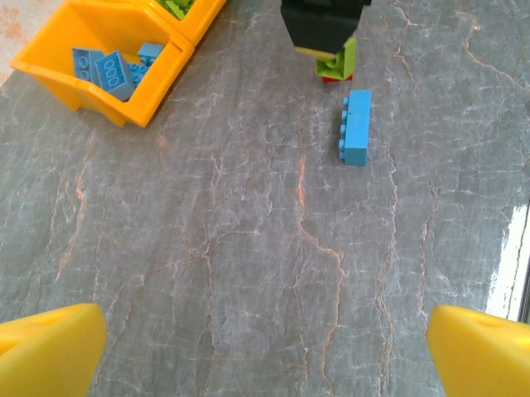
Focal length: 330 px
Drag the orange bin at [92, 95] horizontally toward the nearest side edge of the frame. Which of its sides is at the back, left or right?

right

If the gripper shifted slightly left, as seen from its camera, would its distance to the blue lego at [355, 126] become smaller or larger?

larger

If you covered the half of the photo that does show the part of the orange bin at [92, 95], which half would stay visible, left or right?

right

